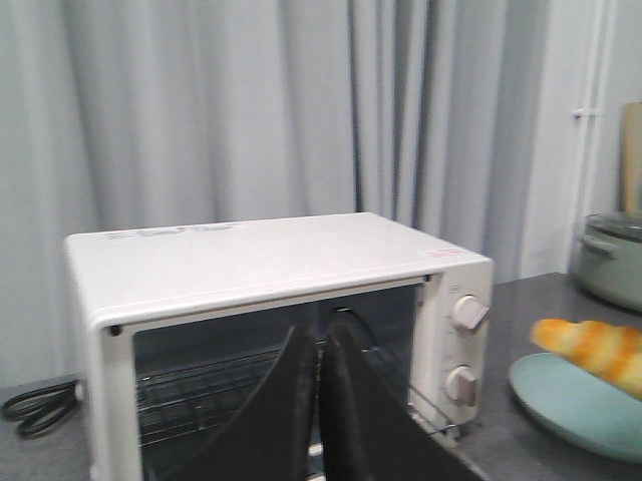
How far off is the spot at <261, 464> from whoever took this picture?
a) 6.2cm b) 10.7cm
a
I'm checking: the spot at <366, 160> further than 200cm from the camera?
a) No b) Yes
a
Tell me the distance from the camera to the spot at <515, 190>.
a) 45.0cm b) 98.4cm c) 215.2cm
b
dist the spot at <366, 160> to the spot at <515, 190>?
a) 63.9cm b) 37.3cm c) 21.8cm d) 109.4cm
b
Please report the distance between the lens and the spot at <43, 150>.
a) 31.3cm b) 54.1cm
b
